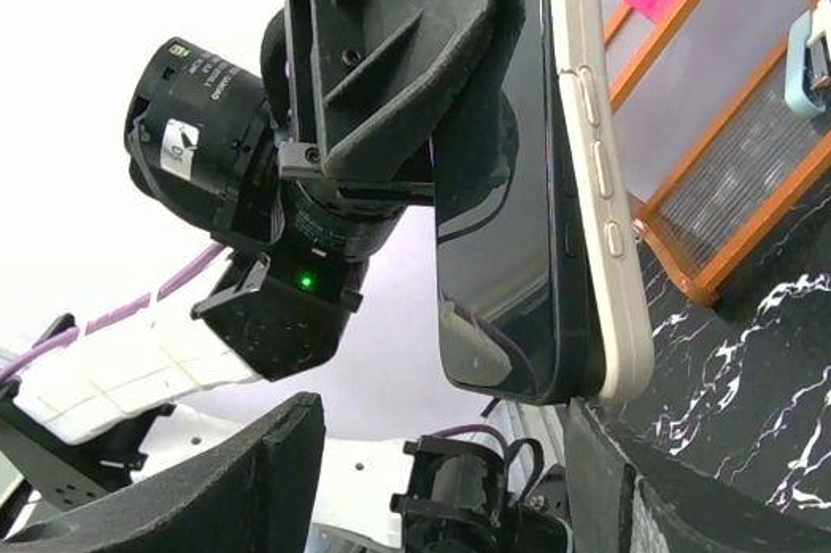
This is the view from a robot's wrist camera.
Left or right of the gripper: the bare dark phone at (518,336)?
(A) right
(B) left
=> A
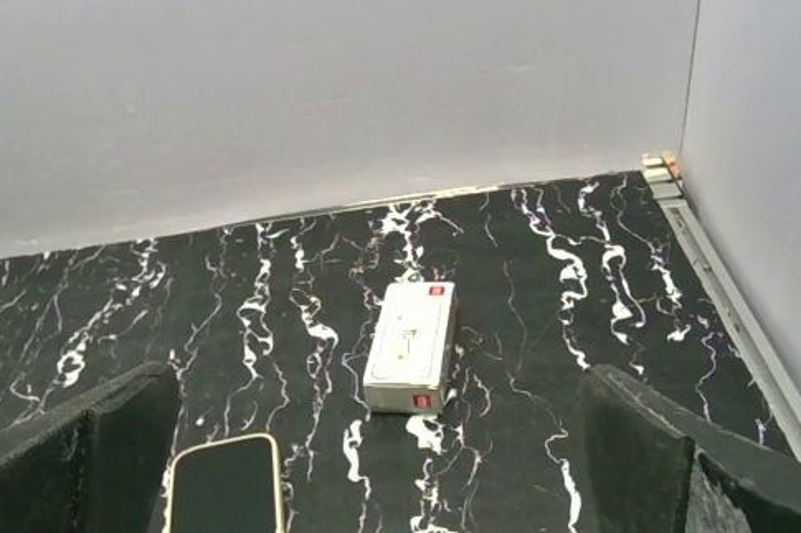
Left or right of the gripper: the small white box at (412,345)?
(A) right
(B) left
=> A
